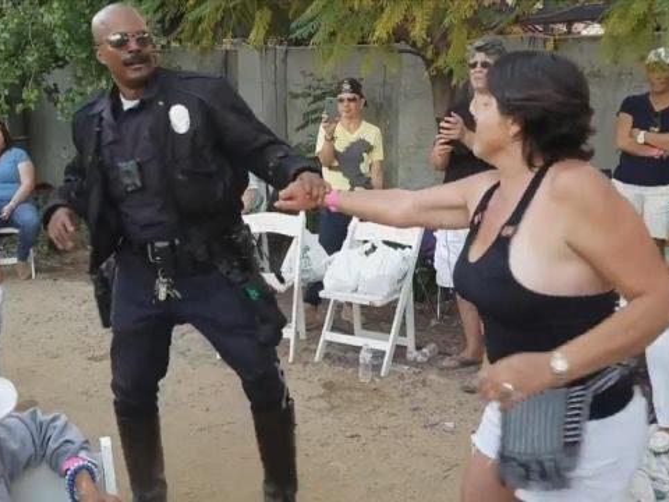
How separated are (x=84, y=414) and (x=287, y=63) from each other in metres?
5.02

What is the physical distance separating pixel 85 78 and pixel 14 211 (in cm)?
174

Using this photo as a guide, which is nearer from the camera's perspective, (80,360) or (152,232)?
(152,232)

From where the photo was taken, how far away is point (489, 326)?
7.20ft

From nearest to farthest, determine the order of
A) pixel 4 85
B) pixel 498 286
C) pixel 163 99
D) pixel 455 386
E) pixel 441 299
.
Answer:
pixel 498 286
pixel 163 99
pixel 455 386
pixel 441 299
pixel 4 85

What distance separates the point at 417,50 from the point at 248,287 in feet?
7.56

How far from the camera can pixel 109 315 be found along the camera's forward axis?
3497mm

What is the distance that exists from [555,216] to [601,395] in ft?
1.50

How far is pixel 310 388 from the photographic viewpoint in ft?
16.8

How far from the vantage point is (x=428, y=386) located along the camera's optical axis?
5114mm

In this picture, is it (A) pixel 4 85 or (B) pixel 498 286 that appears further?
(A) pixel 4 85

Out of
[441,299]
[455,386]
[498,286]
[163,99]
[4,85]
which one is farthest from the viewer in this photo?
[4,85]

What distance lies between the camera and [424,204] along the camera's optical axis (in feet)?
8.58

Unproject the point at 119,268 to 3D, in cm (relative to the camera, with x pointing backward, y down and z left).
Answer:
(-336, 7, 83)

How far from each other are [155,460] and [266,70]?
6.03m

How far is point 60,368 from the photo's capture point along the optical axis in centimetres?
555

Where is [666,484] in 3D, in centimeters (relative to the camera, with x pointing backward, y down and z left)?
(-383, 102, -145)

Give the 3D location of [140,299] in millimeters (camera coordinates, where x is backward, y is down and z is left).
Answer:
(-3269, 180, 729)

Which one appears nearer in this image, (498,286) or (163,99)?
(498,286)

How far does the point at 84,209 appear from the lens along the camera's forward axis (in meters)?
3.28

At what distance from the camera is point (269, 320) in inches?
128

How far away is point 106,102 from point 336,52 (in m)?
1.34

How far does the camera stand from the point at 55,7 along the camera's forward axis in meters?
7.91
